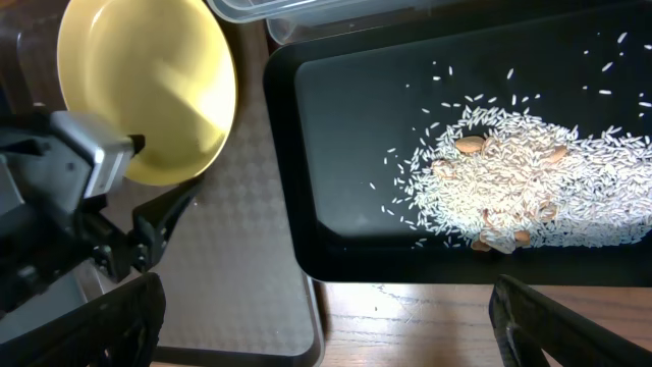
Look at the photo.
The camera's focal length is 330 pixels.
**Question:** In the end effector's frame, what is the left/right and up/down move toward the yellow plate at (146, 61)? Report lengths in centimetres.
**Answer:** left 16.4; up 4.7

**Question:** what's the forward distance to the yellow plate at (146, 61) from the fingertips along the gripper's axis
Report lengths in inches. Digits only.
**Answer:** 9.7

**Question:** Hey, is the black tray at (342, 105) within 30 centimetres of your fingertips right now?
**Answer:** yes

